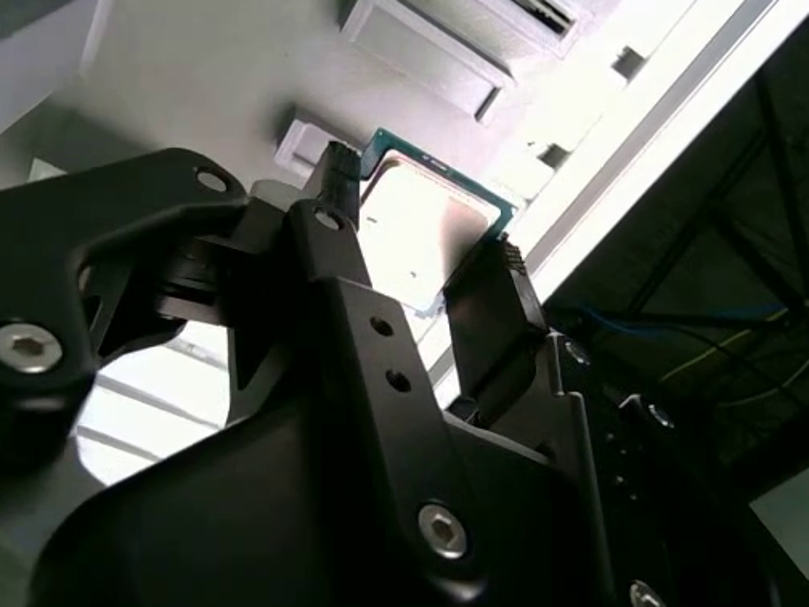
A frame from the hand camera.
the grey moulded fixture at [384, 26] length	55 mm
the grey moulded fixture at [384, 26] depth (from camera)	197 mm
